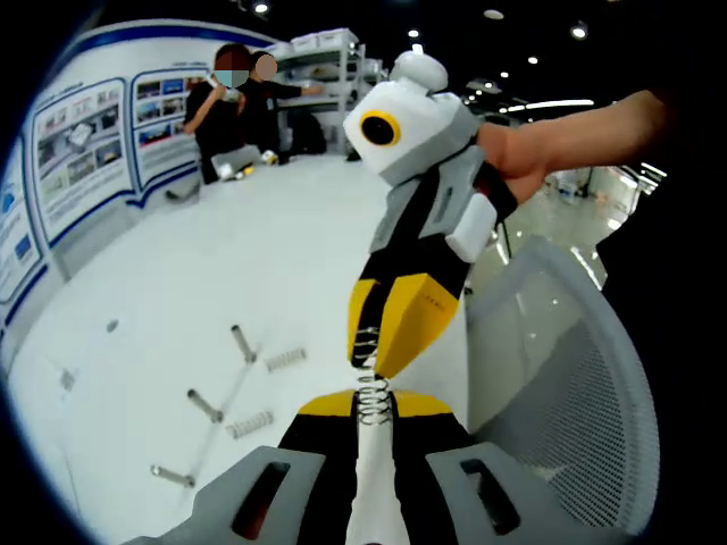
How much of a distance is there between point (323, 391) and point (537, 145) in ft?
1.028

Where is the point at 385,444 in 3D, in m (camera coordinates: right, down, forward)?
(0.018, 0.161, 0.193)

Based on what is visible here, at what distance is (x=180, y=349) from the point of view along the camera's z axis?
25.5 cm

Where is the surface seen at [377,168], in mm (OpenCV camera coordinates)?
(7, -77, 157)

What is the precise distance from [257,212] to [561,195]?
20.508 ft

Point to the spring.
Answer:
[372,392]

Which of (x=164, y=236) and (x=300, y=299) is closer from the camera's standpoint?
(x=300, y=299)

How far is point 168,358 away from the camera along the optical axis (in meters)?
0.239

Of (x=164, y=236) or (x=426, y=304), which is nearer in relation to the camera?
(x=426, y=304)

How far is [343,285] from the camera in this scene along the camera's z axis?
1.269ft

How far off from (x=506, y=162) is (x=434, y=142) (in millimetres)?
68

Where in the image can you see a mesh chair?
(568, 376)

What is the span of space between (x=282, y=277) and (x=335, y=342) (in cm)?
16.9

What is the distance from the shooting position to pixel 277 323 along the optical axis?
315 mm

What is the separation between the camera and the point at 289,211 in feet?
2.114

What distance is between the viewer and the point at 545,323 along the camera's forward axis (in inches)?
8.67

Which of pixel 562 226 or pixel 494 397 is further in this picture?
pixel 562 226

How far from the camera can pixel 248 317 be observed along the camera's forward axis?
0.318 m

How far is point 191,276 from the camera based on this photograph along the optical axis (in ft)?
1.274
